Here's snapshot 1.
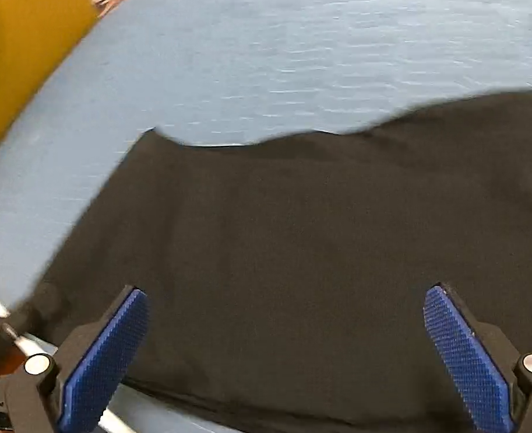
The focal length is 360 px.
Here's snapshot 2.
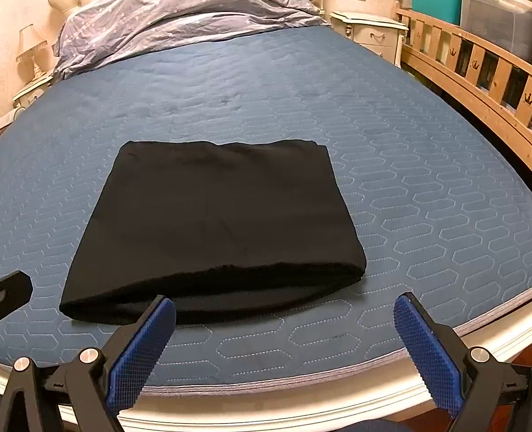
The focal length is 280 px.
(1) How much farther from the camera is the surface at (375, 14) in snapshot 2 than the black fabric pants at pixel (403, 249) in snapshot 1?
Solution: 62.4 in
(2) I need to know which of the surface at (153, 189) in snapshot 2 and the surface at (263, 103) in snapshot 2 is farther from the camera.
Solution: the surface at (263, 103) in snapshot 2
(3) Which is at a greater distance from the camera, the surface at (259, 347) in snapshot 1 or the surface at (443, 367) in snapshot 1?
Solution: the surface at (259, 347) in snapshot 1
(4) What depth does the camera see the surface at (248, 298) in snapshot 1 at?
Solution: 9.7 in
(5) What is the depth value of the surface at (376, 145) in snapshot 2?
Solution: 15.9 in
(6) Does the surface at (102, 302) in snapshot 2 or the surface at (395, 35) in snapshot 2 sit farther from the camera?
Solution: the surface at (395, 35) in snapshot 2
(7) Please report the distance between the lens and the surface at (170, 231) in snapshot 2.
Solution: 11.3 in
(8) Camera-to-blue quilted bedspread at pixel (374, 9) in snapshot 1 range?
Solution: 15.2 in
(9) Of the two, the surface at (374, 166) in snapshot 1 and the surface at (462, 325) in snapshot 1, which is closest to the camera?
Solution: the surface at (462, 325) in snapshot 1
